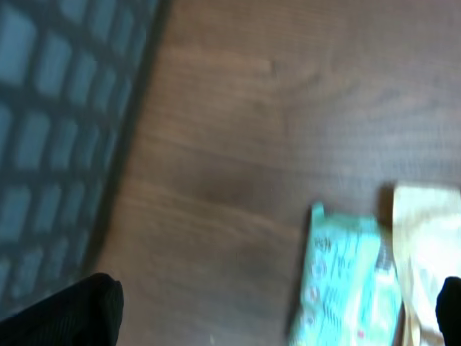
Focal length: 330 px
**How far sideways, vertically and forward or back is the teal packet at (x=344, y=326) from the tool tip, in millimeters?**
50 mm to the right / 125 mm down / 90 mm forward

